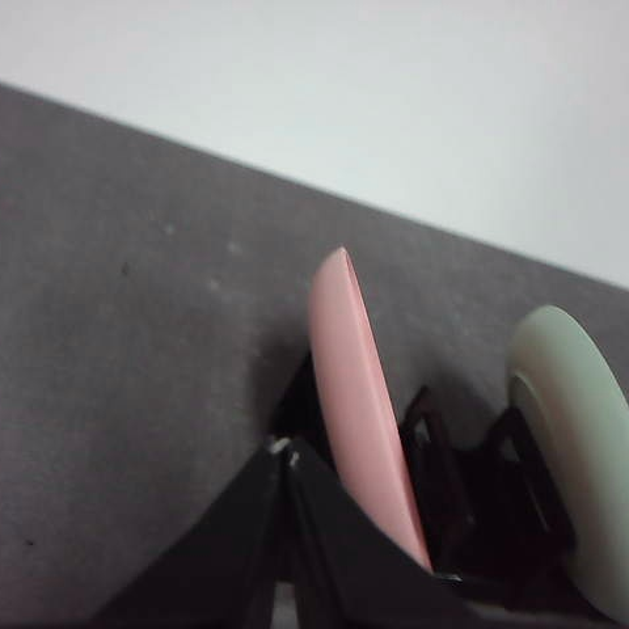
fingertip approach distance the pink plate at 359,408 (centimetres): 12
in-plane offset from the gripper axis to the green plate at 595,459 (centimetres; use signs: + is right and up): 16, -10
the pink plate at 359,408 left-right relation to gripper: right
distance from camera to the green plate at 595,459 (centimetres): 30
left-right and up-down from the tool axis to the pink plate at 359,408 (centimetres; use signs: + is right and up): 3, -6
